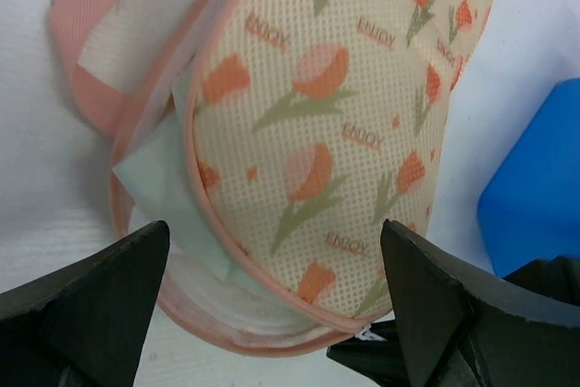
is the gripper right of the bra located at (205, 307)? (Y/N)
Y.
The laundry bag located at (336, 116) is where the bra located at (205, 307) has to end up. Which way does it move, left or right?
right
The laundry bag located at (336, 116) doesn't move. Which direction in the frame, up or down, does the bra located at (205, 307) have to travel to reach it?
up
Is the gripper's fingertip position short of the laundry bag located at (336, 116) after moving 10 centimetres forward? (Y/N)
N.
